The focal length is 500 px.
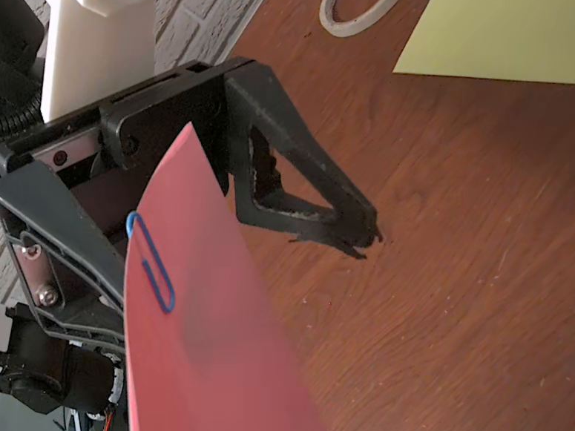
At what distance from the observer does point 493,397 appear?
0.305 meters

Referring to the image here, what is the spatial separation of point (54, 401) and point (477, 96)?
449 mm

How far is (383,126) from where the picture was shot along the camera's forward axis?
429 mm

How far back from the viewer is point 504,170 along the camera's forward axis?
354 mm

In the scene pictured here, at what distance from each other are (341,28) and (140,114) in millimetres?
344

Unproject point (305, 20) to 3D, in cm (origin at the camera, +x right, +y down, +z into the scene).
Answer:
(1.1, -19.0, 55.7)

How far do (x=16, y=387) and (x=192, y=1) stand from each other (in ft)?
1.684

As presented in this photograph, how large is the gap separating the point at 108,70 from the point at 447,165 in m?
0.253

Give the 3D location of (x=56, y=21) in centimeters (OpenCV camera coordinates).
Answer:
(-8.4, -6.7, 17.0)

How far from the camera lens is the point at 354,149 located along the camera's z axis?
1.442ft

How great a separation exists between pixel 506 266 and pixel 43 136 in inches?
10.40

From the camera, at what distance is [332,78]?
49.3 cm

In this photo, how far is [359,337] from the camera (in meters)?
0.369

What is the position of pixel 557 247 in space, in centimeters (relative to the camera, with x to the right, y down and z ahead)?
(13.4, 1.7, 31.8)

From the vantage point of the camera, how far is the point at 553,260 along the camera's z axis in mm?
316

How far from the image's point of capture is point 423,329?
0.343m

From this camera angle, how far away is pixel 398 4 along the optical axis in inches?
18.65

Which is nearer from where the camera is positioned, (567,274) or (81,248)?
(81,248)

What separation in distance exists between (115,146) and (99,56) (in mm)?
34
